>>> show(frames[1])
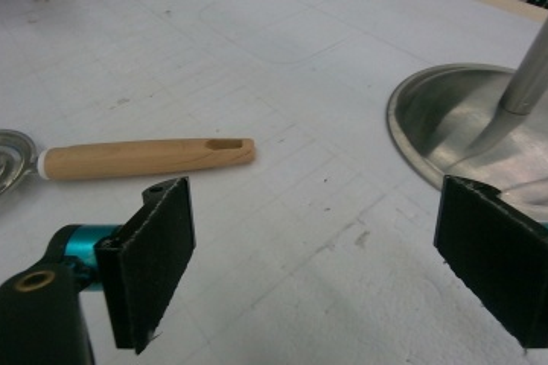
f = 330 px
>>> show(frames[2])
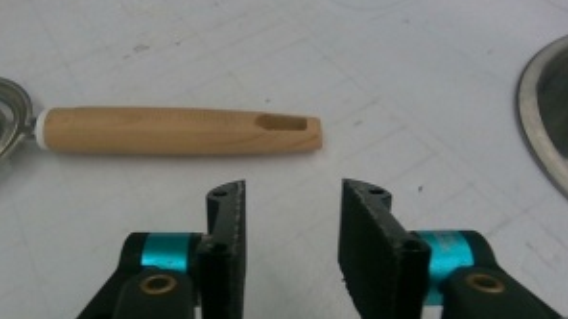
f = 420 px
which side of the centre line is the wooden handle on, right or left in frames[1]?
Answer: left
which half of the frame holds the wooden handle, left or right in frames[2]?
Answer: left
